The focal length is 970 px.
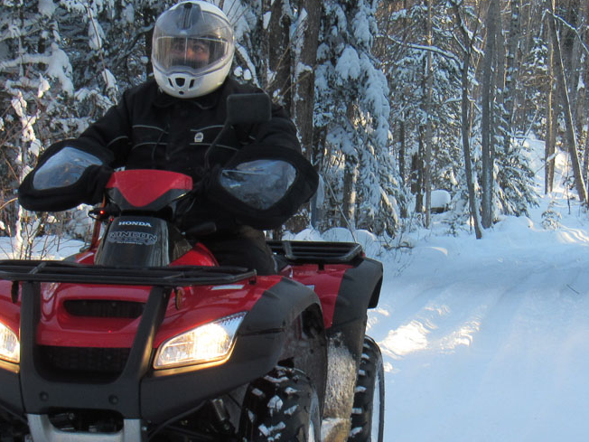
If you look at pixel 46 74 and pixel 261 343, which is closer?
pixel 261 343

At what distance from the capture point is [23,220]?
28.8 feet

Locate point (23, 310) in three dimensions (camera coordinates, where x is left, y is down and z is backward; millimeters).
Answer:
(846, 281, -3036)

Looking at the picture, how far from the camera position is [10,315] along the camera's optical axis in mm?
3106

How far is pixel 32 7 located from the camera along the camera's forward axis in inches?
569

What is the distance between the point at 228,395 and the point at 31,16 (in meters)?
12.3

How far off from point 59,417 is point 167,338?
0.50 meters

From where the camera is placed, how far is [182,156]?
13.2ft

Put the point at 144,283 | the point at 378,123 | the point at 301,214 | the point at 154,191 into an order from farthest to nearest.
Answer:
the point at 378,123
the point at 301,214
the point at 154,191
the point at 144,283

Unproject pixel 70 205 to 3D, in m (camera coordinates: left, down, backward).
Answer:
(0.84, -0.05, -3.69)

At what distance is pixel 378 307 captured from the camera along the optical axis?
1035 cm

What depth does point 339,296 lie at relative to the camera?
13.5ft

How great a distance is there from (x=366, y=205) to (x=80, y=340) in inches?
614

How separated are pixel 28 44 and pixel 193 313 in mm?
12768

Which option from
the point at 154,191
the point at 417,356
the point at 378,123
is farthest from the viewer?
the point at 378,123

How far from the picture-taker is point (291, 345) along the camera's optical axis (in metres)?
3.46

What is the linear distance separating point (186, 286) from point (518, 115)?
54561mm

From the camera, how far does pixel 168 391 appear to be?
293 centimetres

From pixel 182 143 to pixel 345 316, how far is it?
998 millimetres

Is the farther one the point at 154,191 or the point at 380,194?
the point at 380,194

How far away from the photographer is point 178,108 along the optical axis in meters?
4.17

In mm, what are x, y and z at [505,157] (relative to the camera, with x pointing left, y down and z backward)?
(-7639, -2271, -35202)

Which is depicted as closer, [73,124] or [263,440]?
[263,440]
